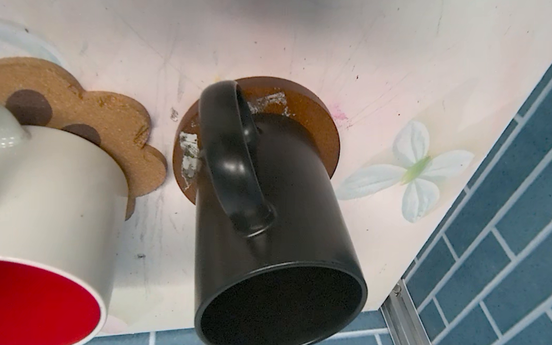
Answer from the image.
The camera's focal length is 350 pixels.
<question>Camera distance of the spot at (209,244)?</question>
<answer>about 157 mm</answer>
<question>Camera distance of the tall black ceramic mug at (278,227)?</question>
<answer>about 147 mm</answer>
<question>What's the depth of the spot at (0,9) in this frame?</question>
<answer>about 164 mm</answer>
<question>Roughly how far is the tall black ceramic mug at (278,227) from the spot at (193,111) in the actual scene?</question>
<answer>about 91 mm</answer>
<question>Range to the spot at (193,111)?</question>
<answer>about 203 mm</answer>
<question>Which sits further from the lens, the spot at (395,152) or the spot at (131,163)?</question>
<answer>the spot at (395,152)</answer>
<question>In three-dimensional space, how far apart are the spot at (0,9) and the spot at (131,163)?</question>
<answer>about 92 mm</answer>
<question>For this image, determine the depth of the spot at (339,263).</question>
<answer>about 144 mm</answer>
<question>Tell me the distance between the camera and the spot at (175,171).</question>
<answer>about 226 mm</answer>
